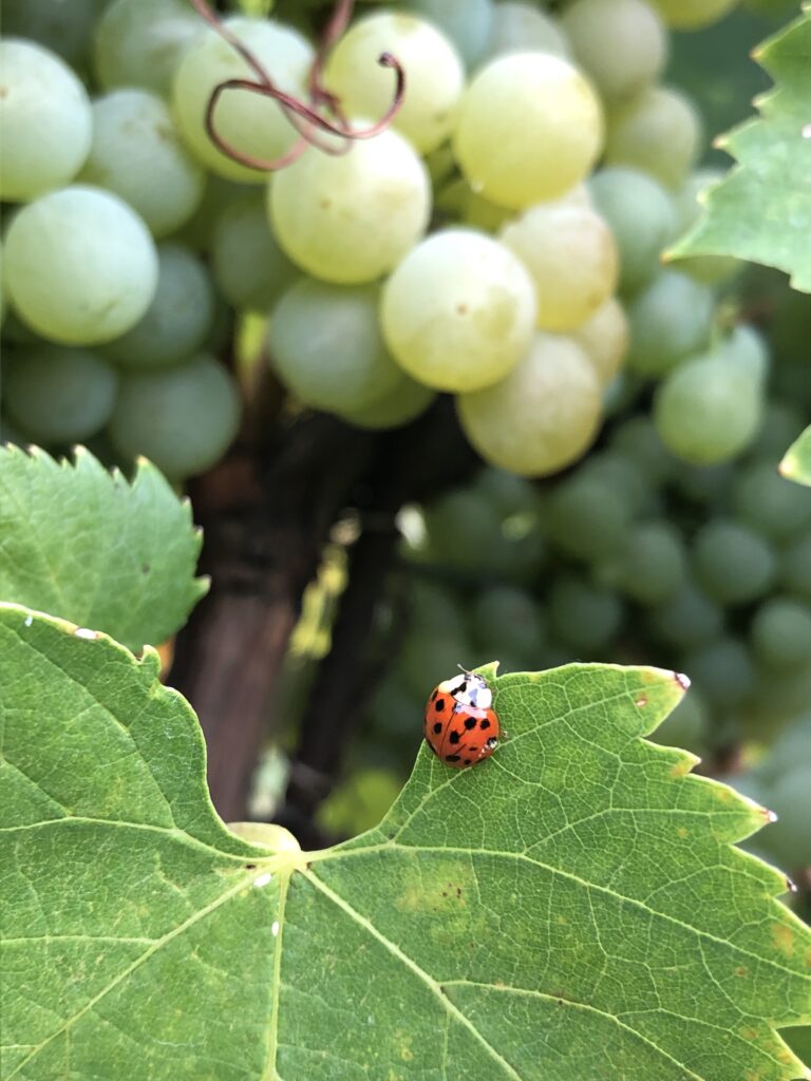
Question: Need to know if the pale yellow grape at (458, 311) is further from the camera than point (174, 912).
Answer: yep

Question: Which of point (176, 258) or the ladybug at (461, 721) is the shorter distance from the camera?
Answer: ladybug at (461, 721)

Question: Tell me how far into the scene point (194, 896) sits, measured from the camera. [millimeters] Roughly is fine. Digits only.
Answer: 117

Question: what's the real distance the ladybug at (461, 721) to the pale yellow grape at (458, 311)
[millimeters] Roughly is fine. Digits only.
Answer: 46

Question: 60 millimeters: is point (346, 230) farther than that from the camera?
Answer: yep

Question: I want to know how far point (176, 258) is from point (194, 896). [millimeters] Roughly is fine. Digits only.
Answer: 72

